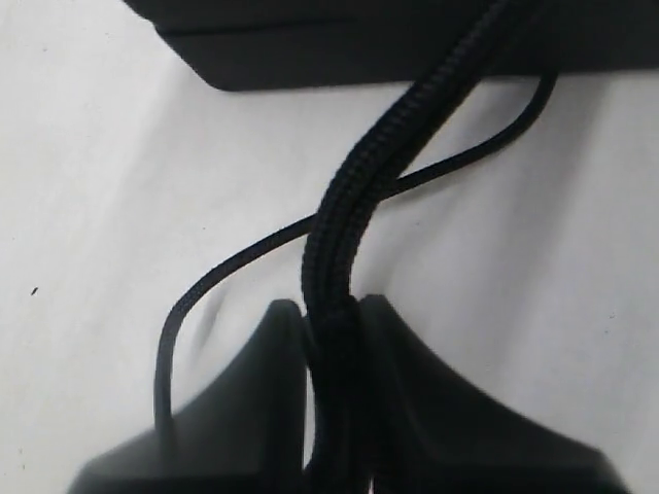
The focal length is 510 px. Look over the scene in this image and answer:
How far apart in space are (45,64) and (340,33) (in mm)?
194

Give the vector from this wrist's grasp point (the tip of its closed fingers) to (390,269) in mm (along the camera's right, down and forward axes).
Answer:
(29, -10, 123)

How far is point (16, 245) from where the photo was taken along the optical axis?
11.19 inches

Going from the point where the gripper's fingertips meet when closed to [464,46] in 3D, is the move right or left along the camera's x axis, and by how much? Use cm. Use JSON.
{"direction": "right", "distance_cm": 2.8}

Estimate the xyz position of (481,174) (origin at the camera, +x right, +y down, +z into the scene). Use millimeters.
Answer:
(73, -24, 242)

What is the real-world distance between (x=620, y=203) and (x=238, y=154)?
18.4 centimetres

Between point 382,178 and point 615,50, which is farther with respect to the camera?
point 615,50

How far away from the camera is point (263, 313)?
0.252m

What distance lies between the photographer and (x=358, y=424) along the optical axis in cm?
11.7

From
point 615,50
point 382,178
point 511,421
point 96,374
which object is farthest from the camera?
point 96,374

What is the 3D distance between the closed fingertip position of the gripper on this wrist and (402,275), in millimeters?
126

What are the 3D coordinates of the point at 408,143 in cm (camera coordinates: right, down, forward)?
(1.8, -1.8, 11.2)

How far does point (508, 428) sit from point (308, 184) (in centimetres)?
20.2

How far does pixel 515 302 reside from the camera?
0.230m

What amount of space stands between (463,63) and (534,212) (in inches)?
5.72

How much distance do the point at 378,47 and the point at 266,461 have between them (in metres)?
0.193

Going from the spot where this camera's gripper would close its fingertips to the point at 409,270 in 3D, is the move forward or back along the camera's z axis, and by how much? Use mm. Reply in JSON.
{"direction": "forward", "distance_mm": 121}

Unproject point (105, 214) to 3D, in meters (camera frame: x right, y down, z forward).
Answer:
(-0.121, -0.005, 0.277)

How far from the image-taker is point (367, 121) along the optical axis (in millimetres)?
257

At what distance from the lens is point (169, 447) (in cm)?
6.0

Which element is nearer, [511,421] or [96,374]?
[511,421]

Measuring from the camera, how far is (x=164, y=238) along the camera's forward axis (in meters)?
0.269

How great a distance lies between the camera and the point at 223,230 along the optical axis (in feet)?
0.860

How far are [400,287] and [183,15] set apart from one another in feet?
0.488

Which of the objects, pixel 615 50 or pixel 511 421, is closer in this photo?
pixel 511 421

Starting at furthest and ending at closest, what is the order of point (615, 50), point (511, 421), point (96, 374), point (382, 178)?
1. point (96, 374)
2. point (615, 50)
3. point (382, 178)
4. point (511, 421)

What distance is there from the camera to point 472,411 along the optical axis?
0.069 m
